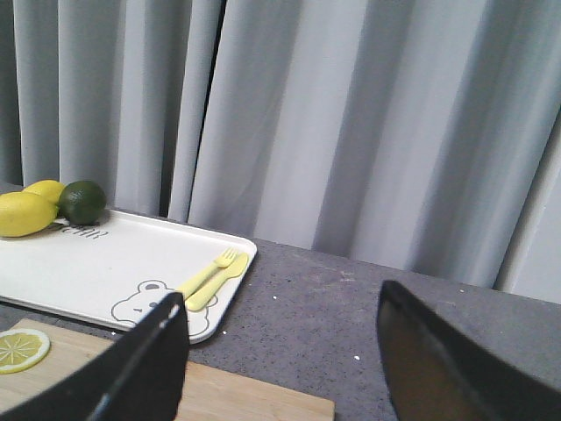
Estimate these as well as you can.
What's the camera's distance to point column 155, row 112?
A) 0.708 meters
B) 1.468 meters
A
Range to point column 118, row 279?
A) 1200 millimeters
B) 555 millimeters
B
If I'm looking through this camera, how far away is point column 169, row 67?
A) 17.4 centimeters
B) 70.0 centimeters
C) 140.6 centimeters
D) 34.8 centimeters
B
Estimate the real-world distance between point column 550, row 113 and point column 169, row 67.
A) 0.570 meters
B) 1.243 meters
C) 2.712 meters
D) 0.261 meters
A
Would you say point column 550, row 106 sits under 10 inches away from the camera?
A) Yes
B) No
B
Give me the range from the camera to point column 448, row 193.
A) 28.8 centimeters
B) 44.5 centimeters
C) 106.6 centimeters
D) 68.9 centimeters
D
